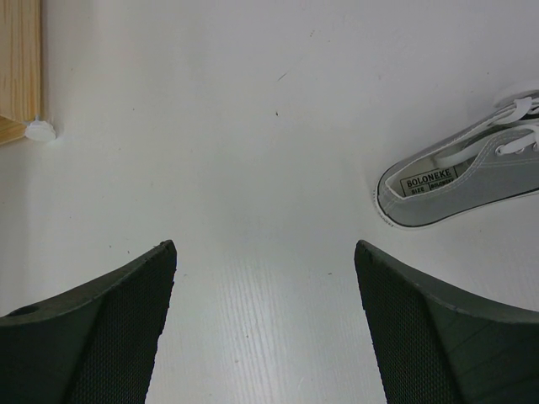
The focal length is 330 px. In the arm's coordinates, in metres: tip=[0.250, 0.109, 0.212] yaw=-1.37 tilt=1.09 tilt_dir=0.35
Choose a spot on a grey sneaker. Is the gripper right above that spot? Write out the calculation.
Grey sneaker: at (480, 167)
Spot straight below the gripper: (320, 261)
Gap right in the image ≈ 0.137 m
Gap up in the image ≈ 0.069 m
Image right, in the arm's axes = (cos(yaw), sin(yaw)) = (cos(-1.37), sin(-1.37)) = (0.199, -0.980)
Image up, in the arm's axes = (-sin(yaw), cos(yaw)) = (0.980, 0.199)
Move = gap right × image right + gap up × image up = 0.137 × (0.199, -0.980) + 0.069 × (0.980, 0.199) = (0.095, -0.121) m
New position = tip + move = (0.250, 0.109) + (0.095, -0.121) = (0.345, -0.012) m
Length of the move = √(0.095² + (-0.121)²) = 0.154 m
Lined up (within 0.02 m)? 0.154 ≥ 0.02, so no
